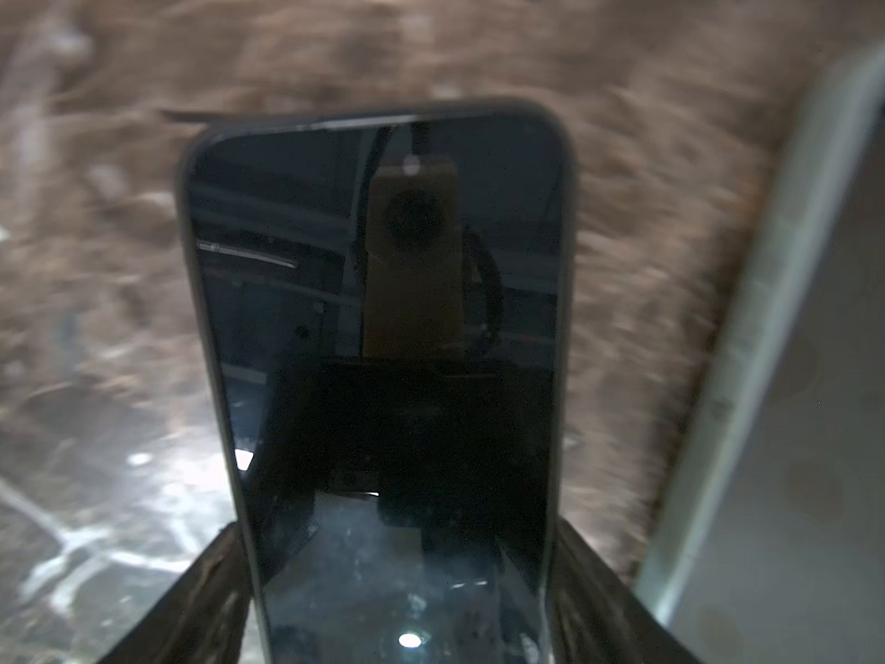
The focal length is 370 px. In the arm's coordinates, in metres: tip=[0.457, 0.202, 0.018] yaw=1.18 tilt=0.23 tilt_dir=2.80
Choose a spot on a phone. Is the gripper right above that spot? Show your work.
Phone: at (383, 572)
Spot straight below the gripper: (395, 541)
Gap right in the picture ~ -0.003 m
Gap up in the picture ~ -0.005 m
Picture right, in the arm's axes = (cos(yaw), sin(yaw)) = (cos(1.18), sin(1.18)) = (0.381, 0.925)
Picture up, in the arm's axes = (-sin(yaw), cos(yaw)) = (-0.925, 0.381)
Move = gap right * picture right + gap up * picture up = -0.003 * (0.381, 0.925) + (-0.005) * (-0.925, 0.381) = (0.003, -0.005) m
Target = tip + move = (0.457, 0.202) + (0.003, -0.005) = (0.460, 0.197) m
Length of the move = sqrt(0.003**2 + (-0.005)**2) = 0.006 m
Lined up (within 0.02 m)? 0.006 < 0.02, so yes
